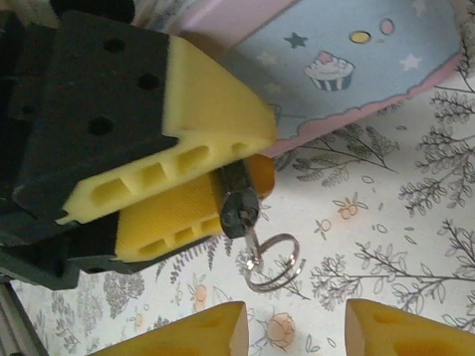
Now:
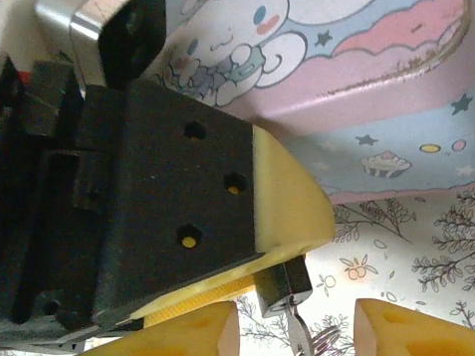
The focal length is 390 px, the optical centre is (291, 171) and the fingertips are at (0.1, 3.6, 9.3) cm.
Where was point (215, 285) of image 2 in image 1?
[155, 189]
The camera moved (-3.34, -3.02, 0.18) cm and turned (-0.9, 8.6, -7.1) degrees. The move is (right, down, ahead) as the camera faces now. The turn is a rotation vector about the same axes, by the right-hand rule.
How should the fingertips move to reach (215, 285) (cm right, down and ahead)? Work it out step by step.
In image 1: (155, 189)
Lens distortion: small
Without the rotation = (155, 189) rotated by (0.9, -8.6, 7.1) degrees = (84, 162)
Disparity in x = 84 - 215 = -131 px
Pixels from centre = 84 - 291 = -207 px
Depth = (focal length · move right - pixels from centre · move ahead) / disparity = (390 · (-3.34) - (-207) · 0.18) / (-131) = (-1302.6 - (-37.26)) / (-131) = -1265.34 / (-131) = 9.7 cm
Right of the camera = (x - centre x) · depth / focal length = (215 - 291) · 9.7 / 390 = -1.9 cm
Down from the camera = (y - centre y) · depth / focal length = (285 - 171) · 9.7 / 390 = 2.8 cm
Offset = (right, down, depth) - fingertips = (-1.9, 2.8, 9.7) - (0.1, 3.6, 9.3) = (-2.0, -0.8, 0.4) cm
Between the fingers? maybe
